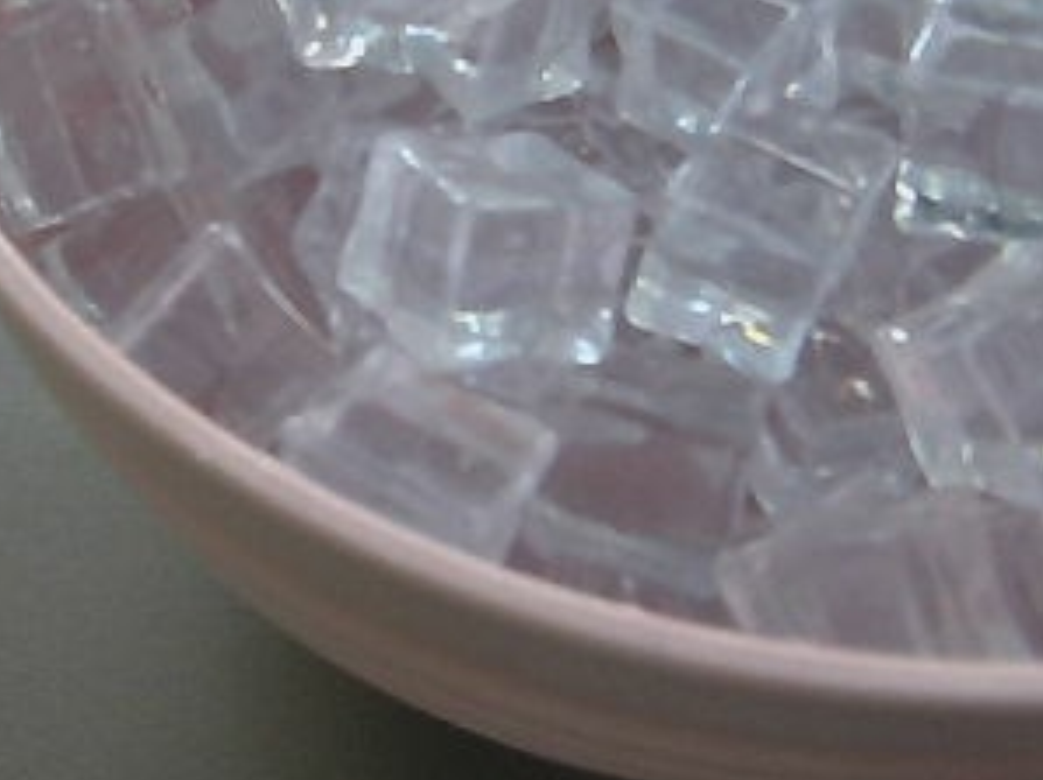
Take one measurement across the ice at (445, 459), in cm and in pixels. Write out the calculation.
Actual size ≈ 2.4 cm
Edges: (313, 398), (525, 496)
Size in pixels = √((525 − 313)² + (496 − 398)²) = 234 px
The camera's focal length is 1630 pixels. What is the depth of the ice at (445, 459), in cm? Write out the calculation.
Distance = focal length × actual size / size in pixels = 1630 × 2.4 / 234 = 16.7 cm
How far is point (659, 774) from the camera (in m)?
0.144
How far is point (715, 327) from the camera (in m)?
0.177
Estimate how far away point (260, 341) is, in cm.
17.6
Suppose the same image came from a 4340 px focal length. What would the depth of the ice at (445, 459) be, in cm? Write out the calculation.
Distance = focal length × actual size / size in pixels = 4340 × 2.4 / 234 = 44.5 cm
